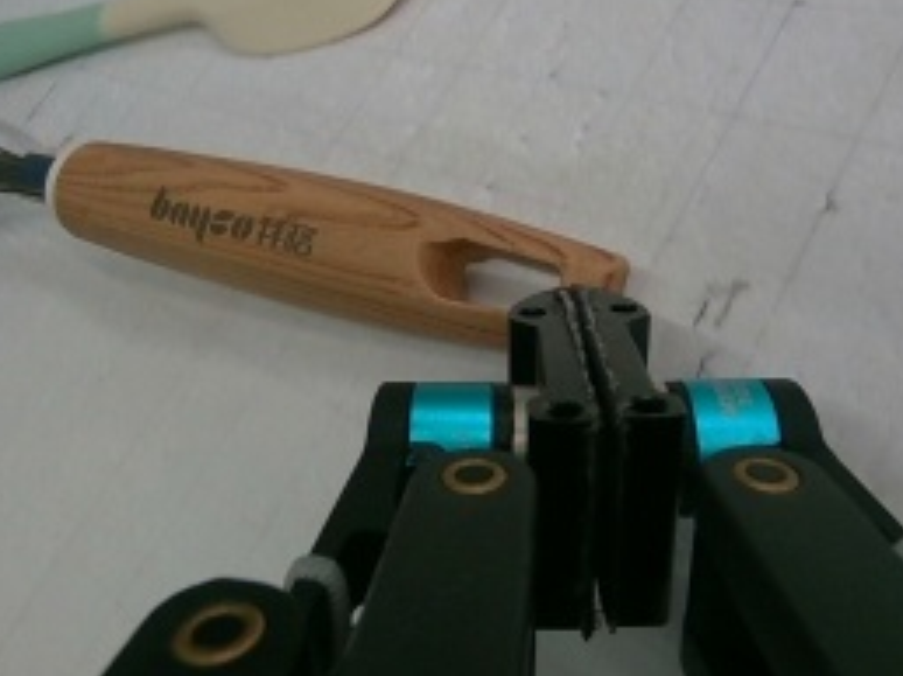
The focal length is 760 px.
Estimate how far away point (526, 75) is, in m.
0.145
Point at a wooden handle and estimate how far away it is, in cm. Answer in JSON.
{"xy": [351, 246], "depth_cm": 12.4}
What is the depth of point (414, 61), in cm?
16.1
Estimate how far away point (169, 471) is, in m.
0.140
